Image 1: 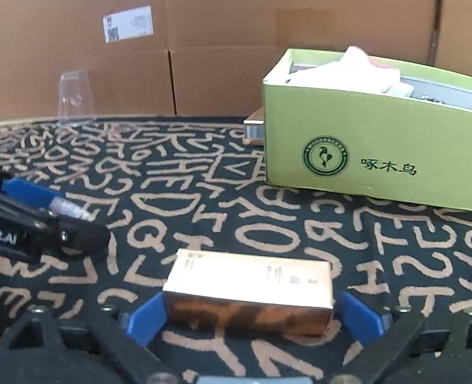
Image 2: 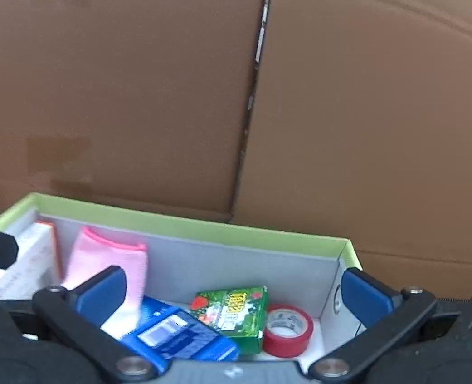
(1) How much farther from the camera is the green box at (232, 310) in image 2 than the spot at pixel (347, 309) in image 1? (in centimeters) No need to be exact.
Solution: 11 cm
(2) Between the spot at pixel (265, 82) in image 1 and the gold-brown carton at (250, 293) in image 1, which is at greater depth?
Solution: the spot at pixel (265, 82) in image 1
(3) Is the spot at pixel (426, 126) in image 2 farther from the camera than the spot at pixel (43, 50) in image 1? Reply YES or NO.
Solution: NO
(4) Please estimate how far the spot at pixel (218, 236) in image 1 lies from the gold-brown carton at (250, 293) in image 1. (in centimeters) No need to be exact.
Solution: 9 cm
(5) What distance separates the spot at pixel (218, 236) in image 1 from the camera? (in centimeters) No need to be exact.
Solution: 20 cm
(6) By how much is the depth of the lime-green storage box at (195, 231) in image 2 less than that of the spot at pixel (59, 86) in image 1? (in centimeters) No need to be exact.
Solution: 17 cm
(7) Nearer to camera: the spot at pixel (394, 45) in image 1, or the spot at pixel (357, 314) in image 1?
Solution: the spot at pixel (357, 314) in image 1
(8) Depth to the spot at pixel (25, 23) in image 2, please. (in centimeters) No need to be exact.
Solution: 20 cm
